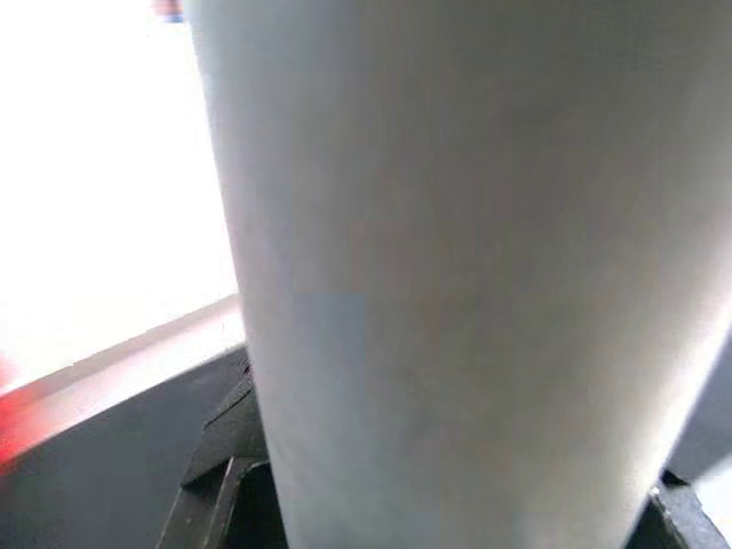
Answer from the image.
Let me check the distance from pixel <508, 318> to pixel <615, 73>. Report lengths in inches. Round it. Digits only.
1
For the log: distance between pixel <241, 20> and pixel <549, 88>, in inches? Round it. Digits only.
1
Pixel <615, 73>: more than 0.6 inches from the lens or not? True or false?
True
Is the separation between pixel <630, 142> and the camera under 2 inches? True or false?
True
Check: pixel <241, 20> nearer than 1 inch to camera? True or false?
False
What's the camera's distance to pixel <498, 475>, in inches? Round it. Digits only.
2
